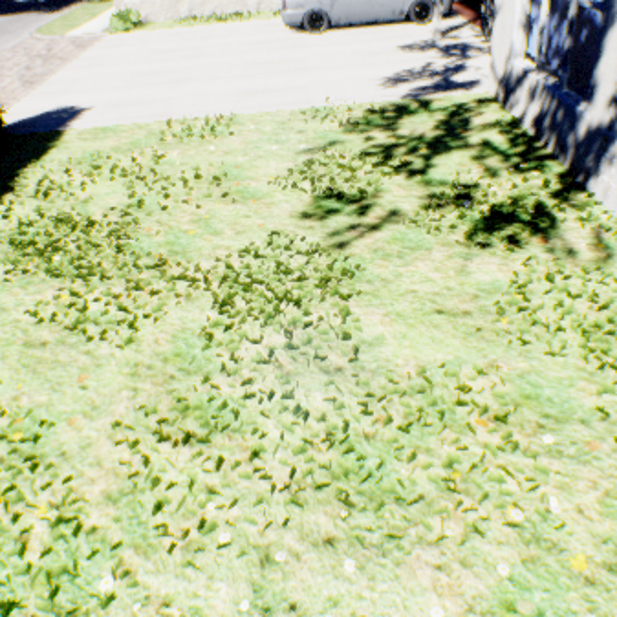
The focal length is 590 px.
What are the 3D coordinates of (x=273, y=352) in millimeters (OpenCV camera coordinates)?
(-312, 353, 5262)

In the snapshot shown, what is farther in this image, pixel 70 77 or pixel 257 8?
pixel 257 8

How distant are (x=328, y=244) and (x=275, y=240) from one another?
0.64 meters

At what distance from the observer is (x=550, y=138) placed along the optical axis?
26.8 feet

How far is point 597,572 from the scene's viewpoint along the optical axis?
360cm

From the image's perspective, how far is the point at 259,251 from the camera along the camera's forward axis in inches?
263

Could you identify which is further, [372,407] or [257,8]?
[257,8]

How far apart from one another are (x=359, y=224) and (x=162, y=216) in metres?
2.62

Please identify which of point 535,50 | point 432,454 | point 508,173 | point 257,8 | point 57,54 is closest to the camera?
point 432,454

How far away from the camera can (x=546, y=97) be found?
320 inches

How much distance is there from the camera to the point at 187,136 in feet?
32.6

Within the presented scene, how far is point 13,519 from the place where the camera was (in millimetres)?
4095

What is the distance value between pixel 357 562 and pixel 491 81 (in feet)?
30.4

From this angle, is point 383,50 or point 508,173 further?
point 383,50

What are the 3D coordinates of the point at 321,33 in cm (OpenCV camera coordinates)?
(37, -792, 1592)

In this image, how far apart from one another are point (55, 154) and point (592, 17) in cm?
848

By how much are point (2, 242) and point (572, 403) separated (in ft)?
21.8

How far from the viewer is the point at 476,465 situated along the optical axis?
421cm

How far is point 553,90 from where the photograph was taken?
7841 mm

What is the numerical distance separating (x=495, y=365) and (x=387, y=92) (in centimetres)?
772

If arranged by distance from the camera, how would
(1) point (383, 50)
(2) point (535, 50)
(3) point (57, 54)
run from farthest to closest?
1. (3) point (57, 54)
2. (1) point (383, 50)
3. (2) point (535, 50)

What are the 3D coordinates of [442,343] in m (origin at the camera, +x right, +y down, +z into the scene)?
(1.16, 0.27, 5.22)

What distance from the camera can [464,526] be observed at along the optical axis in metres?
3.88
